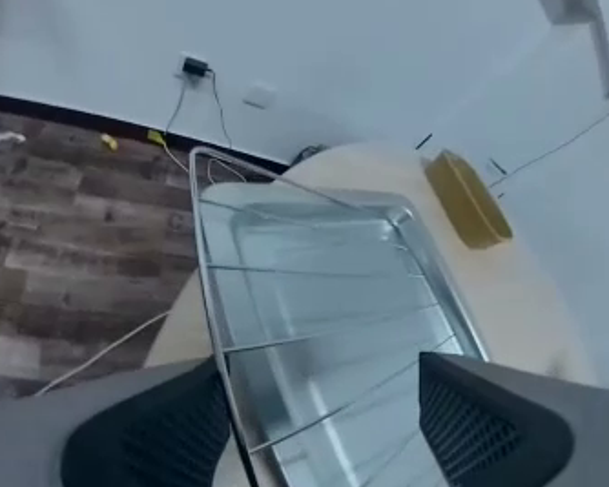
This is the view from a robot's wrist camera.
[INFO] lens-to-baking tray @ <303, 263> distance: 159 millimeters.
[INFO] real distance the spot at <549, 185> to the baking tray @ <303, 263>: 1735 millimeters.
[INFO] distance camera to the spot at <531, 4>: 606 millimeters.
[INFO] distance between the spot at <531, 4> and the spot at <409, 252>: 1209 millimeters.
[INFO] true distance the spot at <527, 267> to the spot at <130, 261>: 1102 millimeters.
[INFO] depth reading for the spot at <575, 92>: 852 millimeters.
